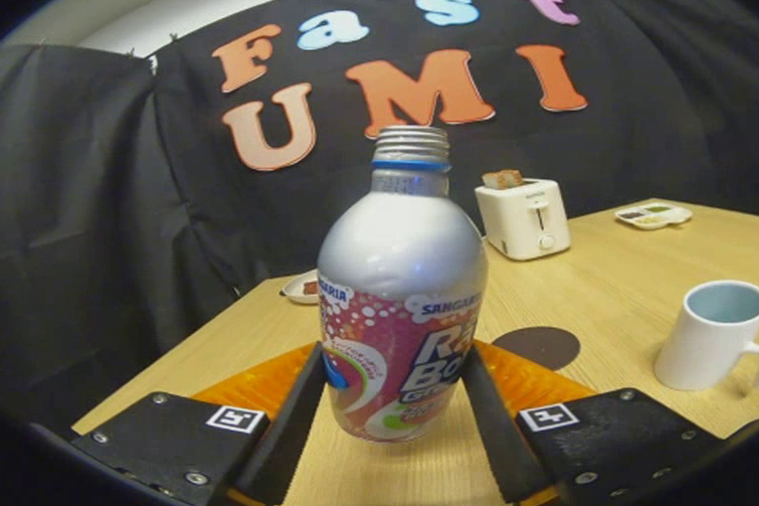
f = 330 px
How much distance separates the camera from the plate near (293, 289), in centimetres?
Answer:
Depth: 68.7 centimetres.
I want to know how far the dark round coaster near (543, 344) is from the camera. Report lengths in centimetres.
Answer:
I'd say 28.8 centimetres.
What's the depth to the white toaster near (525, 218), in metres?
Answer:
That's 0.542 metres.
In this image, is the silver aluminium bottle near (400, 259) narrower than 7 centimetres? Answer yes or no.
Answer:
yes
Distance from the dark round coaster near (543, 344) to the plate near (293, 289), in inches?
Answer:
I get 21.1 inches.
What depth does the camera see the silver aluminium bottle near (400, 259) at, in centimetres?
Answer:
The silver aluminium bottle near (400, 259) sits about 10.1 centimetres away.
